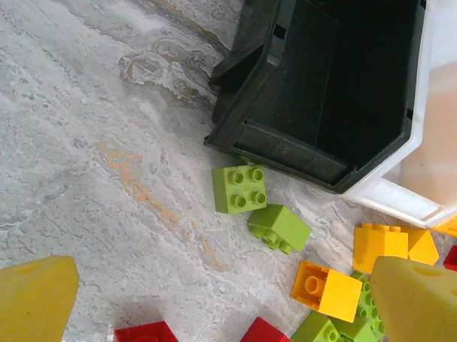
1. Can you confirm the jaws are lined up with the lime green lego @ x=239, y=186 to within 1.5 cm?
No.
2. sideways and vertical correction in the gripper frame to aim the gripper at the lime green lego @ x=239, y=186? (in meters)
Right by 0.011 m / down by 0.031 m.
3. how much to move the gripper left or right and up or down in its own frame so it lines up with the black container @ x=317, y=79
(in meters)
Right by 0.083 m / up by 0.025 m.
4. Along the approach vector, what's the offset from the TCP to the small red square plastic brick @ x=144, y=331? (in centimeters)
About 4.4 cm.
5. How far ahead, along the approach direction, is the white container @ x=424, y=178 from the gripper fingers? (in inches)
About 7.1 in.
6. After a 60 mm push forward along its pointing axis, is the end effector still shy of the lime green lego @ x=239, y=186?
Yes.
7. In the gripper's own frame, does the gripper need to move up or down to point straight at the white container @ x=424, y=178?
Down.
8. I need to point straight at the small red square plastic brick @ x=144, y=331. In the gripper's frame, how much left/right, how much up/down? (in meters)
Left by 0.046 m / down by 0.093 m.
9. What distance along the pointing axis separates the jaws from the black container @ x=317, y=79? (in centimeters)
About 20.1 cm.
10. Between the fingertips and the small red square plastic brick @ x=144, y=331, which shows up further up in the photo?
The fingertips.
